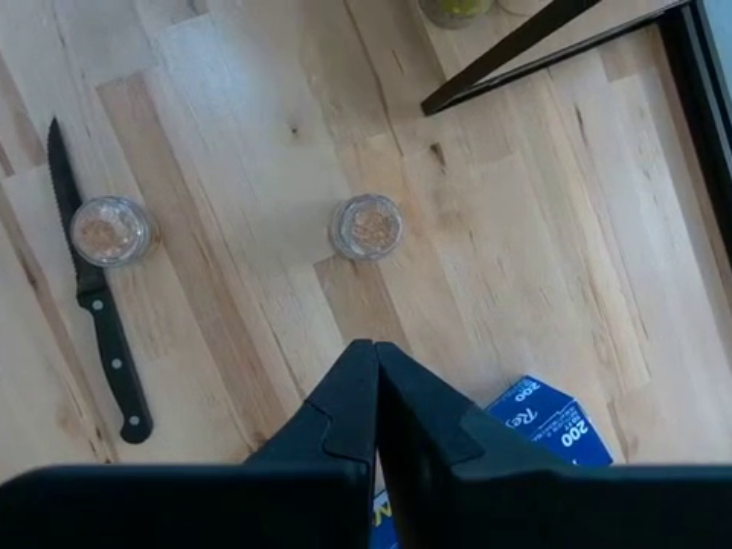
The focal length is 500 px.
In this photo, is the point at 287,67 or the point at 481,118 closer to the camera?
the point at 287,67

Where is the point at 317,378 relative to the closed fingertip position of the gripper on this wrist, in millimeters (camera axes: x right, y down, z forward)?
(-36, 55, 238)

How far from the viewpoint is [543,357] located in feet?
1.274

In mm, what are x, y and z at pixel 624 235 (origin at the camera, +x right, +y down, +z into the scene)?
(200, -30, 399)

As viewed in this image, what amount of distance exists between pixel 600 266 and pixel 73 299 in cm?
38.1

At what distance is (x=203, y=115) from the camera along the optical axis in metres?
0.318

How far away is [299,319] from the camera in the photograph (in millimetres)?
342

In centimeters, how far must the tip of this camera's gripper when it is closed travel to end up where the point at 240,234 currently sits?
24.0

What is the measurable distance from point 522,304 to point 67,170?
32.9 cm

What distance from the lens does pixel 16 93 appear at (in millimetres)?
290

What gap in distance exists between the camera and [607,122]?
39.0cm

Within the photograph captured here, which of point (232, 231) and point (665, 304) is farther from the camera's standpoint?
point (665, 304)

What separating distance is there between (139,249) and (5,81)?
14.5 centimetres

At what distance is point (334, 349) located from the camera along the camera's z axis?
0.349 metres

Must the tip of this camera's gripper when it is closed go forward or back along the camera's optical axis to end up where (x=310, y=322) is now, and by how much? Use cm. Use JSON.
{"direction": "forward", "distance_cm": 23.4}

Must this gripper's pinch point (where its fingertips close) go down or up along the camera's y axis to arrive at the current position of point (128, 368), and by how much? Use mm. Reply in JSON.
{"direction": "down", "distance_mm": 42}

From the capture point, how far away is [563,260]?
0.387 meters

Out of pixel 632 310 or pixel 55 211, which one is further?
pixel 632 310

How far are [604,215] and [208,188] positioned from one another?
0.974 ft

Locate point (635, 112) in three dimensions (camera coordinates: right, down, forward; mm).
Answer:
(206, -125, 395)

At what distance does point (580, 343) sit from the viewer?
1.296 ft

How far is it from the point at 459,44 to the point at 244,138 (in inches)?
5.83

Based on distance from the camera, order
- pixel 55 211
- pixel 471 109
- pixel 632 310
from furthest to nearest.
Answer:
pixel 632 310, pixel 471 109, pixel 55 211

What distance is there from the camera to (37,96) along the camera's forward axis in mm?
293

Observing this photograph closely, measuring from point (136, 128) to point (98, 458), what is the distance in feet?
0.720

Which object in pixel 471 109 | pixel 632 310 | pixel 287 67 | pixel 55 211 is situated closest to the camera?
pixel 55 211

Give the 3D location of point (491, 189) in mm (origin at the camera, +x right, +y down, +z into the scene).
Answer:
(91, -62, 370)
